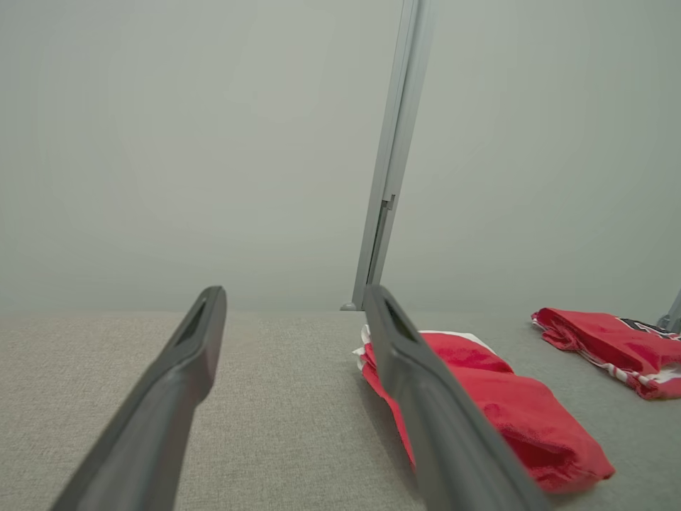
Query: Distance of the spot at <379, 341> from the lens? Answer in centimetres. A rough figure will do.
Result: Depth: 9 centimetres.
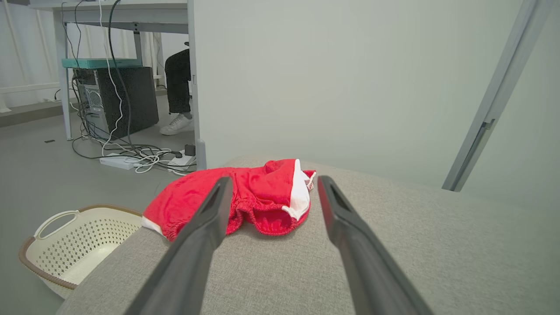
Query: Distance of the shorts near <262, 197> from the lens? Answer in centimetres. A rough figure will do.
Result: Depth: 34 centimetres.
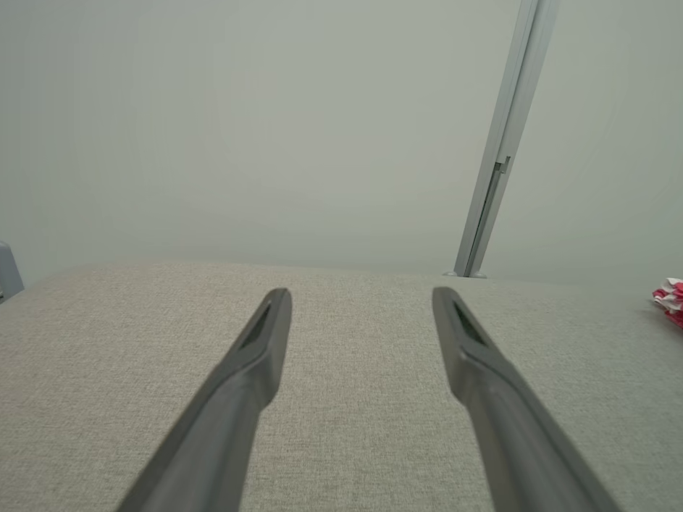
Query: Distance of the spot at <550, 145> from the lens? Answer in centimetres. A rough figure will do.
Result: Depth: 69 centimetres.
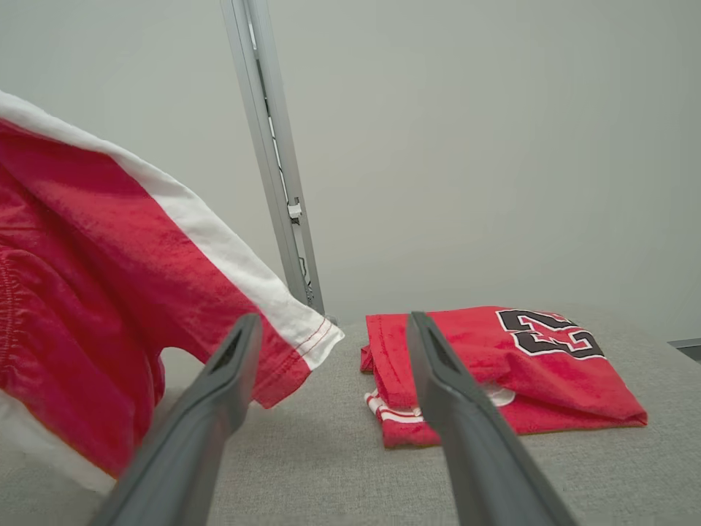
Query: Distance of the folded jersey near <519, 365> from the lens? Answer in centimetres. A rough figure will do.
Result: Depth: 29 centimetres.
